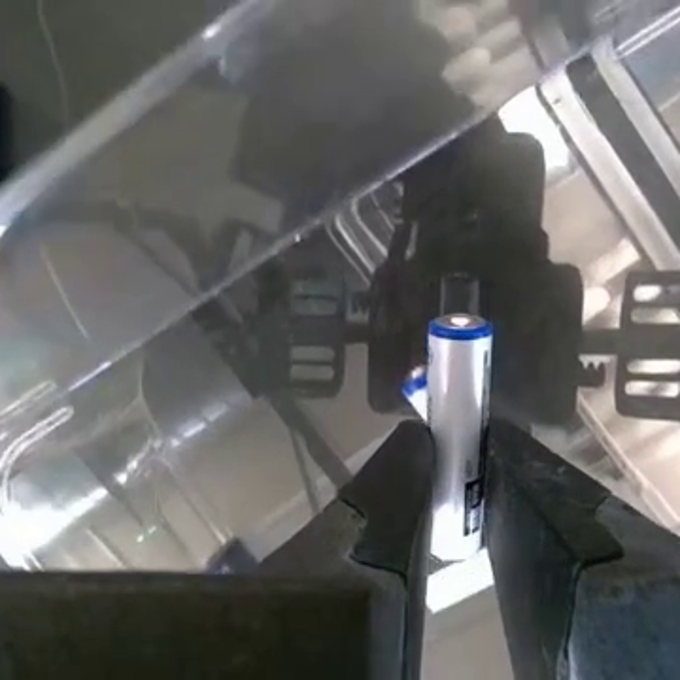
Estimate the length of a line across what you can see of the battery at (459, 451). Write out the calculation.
Real span ≈ 4.2 cm
Endpoints: (459, 314), (459, 560)
Span in pixels = 560 − 314 = 246 px
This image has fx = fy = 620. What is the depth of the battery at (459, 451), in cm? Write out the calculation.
Depth = focal length × real span ÷ span in pixels = 620 × 4.2 ÷ 246 = 10.6 cm
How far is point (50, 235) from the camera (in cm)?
13.7
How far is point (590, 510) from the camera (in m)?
0.07
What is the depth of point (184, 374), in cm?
14.2
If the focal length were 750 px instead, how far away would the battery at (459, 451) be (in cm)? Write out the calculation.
Depth = focal length × real span ÷ span in pixels = 750 × 4.2 ÷ 246 = 12.8 cm
